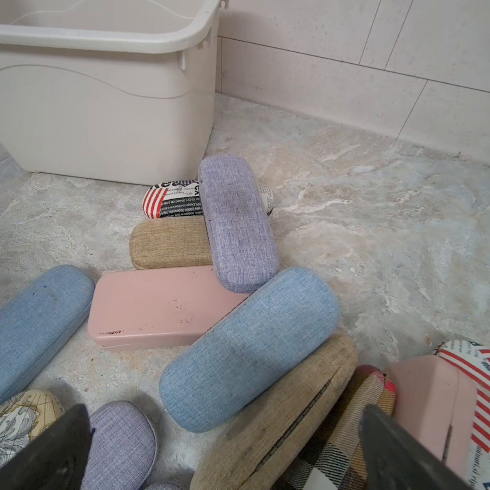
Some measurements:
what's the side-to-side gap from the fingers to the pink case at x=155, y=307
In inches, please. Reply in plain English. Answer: To be in line with the pink case at x=155, y=307, the fingertips should slide 2.5 in left.
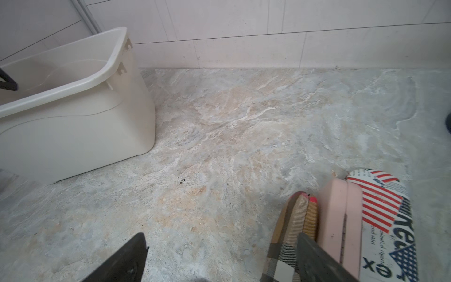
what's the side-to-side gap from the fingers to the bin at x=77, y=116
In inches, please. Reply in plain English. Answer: To be in line with the bin at x=77, y=116, the fingertips should slide 8.3 in left.
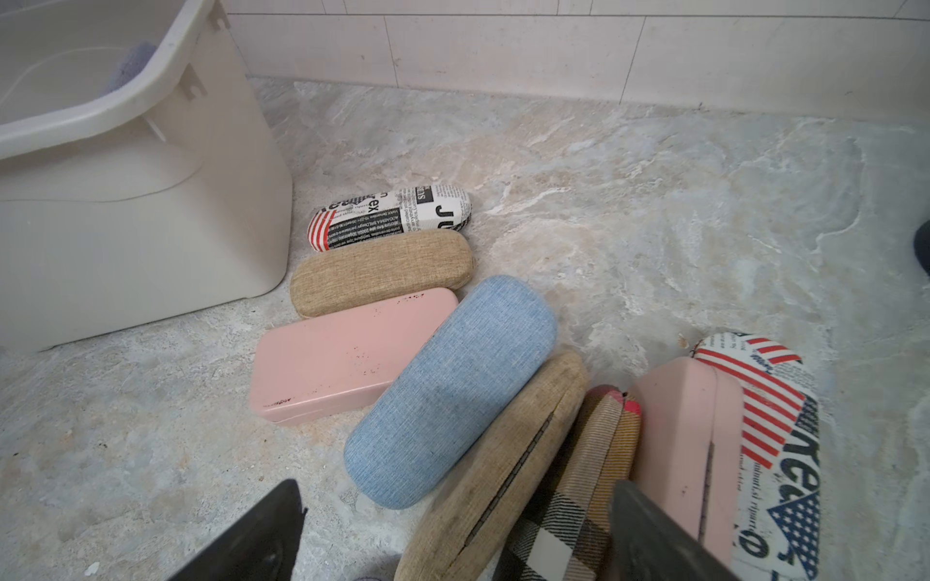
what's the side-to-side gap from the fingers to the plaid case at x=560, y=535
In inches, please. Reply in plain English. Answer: To be in line with the plaid case at x=560, y=535, the fingertips should slide 2.0 in right.
